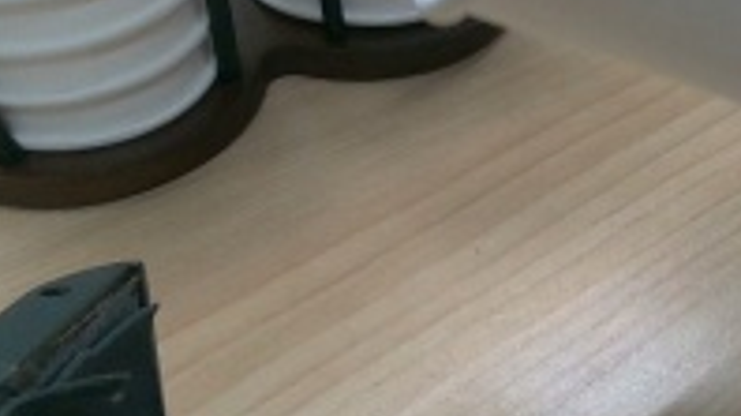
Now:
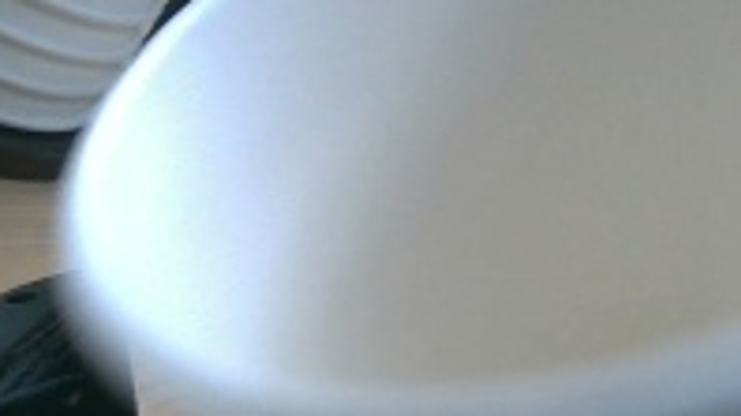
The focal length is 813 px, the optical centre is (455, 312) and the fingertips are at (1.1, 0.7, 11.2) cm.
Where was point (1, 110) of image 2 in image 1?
[401, 10]
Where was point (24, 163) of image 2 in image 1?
[438, 51]
